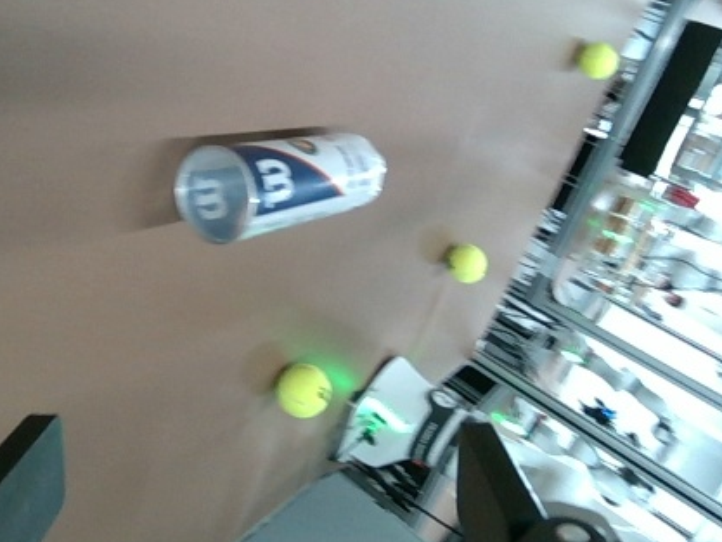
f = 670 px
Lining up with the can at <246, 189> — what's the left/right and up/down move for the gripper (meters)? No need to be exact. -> left 0.03 meters / up 0.04 meters
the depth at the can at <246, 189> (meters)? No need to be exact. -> about 0.49 meters
